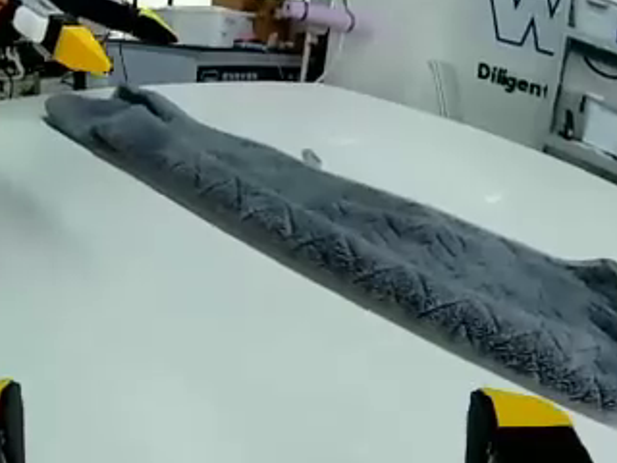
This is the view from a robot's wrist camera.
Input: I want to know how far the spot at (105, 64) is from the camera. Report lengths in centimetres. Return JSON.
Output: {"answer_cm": 23.0}
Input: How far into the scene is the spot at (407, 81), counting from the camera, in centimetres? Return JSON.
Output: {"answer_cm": 264.1}
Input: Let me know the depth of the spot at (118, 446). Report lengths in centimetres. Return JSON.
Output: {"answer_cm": 13.1}
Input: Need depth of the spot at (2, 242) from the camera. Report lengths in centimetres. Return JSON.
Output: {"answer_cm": 22.1}
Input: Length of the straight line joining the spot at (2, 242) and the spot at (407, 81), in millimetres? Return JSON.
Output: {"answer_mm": 2785}
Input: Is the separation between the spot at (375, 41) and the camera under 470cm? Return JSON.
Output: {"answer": true}
